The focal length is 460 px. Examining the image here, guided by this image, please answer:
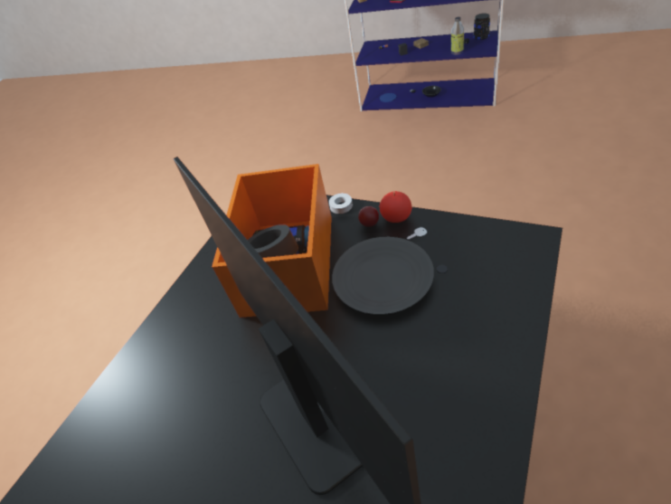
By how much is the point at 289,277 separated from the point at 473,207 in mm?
1394

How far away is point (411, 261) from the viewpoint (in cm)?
103.8

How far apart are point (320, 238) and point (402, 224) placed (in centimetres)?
24.5

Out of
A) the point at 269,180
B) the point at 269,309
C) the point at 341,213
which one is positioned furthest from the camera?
the point at 341,213

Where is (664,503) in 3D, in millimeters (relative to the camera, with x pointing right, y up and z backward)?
(855, -654, -1209)

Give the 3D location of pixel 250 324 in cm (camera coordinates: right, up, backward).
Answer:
(-18.7, -15.8, -100.5)

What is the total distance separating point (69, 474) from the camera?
83.6 centimetres

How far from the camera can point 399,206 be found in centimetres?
109.5

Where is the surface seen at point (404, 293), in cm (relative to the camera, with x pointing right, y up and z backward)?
(14.7, -8.9, -98.5)

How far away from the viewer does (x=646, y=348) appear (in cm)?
150.3

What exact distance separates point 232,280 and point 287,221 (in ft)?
1.041

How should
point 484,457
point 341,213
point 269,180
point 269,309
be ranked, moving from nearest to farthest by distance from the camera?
point 269,309 < point 484,457 < point 269,180 < point 341,213

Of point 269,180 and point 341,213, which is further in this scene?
point 341,213

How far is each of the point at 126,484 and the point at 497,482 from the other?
627 millimetres

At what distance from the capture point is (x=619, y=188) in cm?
201.8

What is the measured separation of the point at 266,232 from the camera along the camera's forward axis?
1.024 m

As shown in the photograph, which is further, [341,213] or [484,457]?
[341,213]

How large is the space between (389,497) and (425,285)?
0.470m

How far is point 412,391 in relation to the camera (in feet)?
2.743

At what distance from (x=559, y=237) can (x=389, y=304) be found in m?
0.413

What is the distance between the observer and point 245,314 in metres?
1.014

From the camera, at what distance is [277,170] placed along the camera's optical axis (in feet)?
3.585
